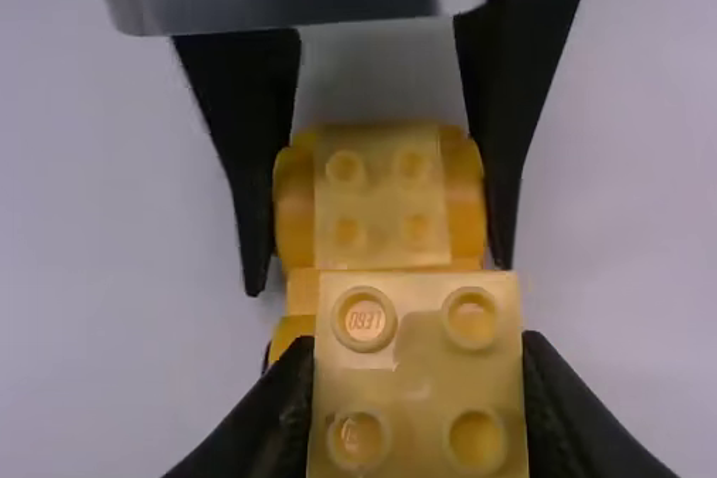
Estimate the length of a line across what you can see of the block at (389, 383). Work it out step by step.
Physical size ~ 3.1 cm
Opposite edges: (315, 383), (522, 383)
Apparent size = 522 - 315 = 207 px
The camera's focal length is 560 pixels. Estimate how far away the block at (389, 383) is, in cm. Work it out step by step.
Depth = focal length * physical size / apparent size = 560 * 3.1 / 207 = 8.4 cm
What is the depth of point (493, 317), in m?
0.086
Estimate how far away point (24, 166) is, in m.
0.174
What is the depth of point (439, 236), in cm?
13.3
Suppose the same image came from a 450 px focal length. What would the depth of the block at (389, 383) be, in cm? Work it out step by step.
Depth = focal length * physical size / apparent size = 450 * 3.1 / 207 = 6.7 cm
